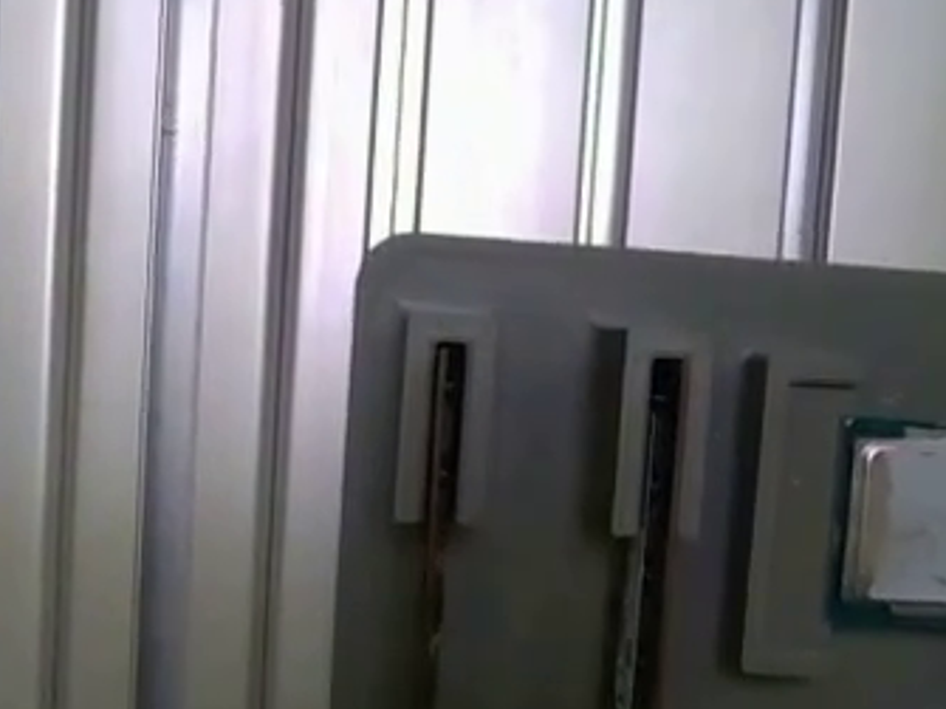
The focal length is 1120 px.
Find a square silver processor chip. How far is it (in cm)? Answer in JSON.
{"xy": [938, 498], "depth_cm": 19.6}
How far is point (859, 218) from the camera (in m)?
0.21
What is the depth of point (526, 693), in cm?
20.5
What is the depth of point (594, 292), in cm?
20.2
